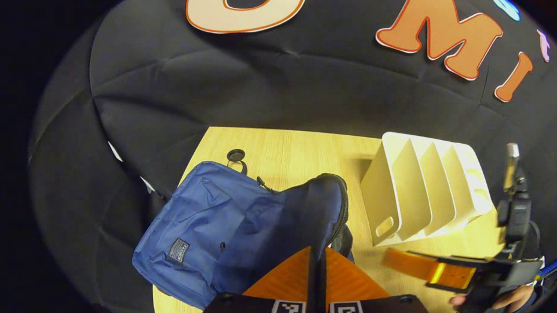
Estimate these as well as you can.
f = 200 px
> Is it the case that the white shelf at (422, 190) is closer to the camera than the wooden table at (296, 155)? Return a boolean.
true
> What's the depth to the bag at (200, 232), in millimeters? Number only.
294
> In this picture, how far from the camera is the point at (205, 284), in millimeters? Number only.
231
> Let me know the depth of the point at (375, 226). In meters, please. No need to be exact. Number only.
0.38
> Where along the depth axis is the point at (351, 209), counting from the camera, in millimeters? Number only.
455
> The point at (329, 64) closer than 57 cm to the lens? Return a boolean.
true
